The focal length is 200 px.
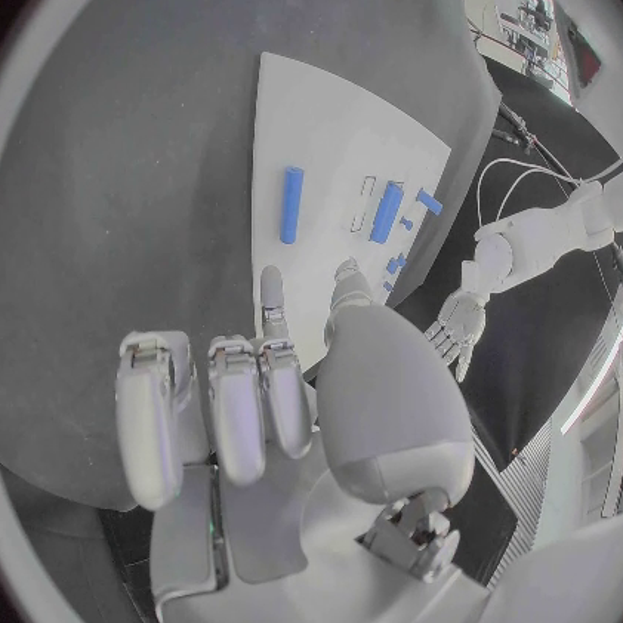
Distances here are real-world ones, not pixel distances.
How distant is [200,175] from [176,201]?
0.02 m

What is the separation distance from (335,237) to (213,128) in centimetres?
16.1

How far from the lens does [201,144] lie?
0.10m

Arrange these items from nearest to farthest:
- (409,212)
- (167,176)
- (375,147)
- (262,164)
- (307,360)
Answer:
(167,176)
(262,164)
(375,147)
(409,212)
(307,360)

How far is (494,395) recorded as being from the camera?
2.395ft

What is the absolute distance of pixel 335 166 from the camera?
0.17 metres

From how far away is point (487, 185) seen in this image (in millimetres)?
545

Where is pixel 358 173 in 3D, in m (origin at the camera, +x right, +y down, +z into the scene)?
(0.049, -0.117, 0.190)

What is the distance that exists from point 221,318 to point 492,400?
4.053 ft

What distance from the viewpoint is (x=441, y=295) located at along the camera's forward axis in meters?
0.82

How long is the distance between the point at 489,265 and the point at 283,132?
40.2 centimetres

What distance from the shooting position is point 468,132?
0.31 meters

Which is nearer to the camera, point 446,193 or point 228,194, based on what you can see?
point 228,194

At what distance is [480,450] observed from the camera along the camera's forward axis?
77.0 cm

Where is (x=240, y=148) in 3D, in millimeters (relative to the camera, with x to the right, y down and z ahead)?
(-50, -89, 116)

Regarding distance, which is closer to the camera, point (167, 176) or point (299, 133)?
point (167, 176)

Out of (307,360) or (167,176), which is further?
(307,360)

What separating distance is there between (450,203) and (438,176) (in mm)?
229

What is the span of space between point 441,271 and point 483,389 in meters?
0.57

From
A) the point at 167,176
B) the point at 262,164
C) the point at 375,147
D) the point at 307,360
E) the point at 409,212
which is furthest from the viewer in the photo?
the point at 307,360

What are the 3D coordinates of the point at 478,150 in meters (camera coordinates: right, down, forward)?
(0.512, -0.407, 0.407)

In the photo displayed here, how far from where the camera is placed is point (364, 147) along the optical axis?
0.572ft

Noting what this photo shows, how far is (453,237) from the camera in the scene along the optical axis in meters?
0.71
